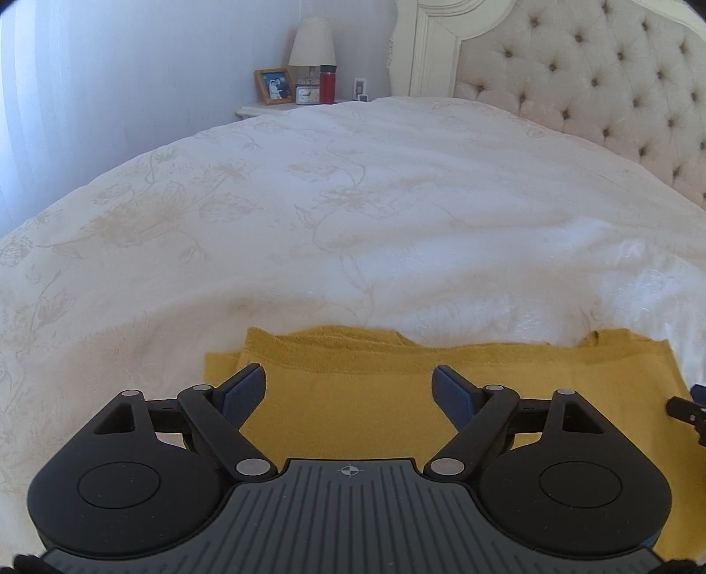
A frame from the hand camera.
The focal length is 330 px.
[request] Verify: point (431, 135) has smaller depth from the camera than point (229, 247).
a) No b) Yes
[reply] a
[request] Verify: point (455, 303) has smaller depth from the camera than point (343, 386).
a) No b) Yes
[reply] a
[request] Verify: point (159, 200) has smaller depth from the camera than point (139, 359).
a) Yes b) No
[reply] b
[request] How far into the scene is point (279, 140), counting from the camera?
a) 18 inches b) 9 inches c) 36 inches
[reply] a
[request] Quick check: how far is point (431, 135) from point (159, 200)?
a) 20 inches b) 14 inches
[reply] a
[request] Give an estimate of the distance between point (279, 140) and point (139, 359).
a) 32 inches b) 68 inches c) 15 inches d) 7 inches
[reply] c
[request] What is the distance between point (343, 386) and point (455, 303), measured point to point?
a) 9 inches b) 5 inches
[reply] b
